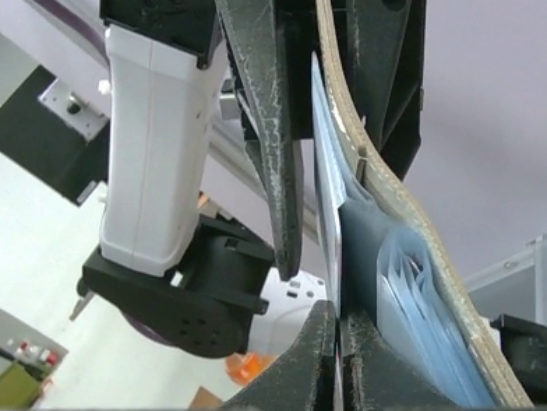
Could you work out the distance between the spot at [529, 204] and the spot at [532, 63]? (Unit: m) About 0.19m, straight-line.
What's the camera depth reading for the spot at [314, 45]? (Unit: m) 0.19m.
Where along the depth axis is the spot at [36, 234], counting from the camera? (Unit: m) It's about 2.77m away.
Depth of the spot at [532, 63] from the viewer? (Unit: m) It's roughly 0.55m from the lens.
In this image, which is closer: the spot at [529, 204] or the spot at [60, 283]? The spot at [529, 204], it seems.
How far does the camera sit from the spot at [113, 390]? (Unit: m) 2.62m from the camera.
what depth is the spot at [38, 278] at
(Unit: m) Looks like 2.69m.
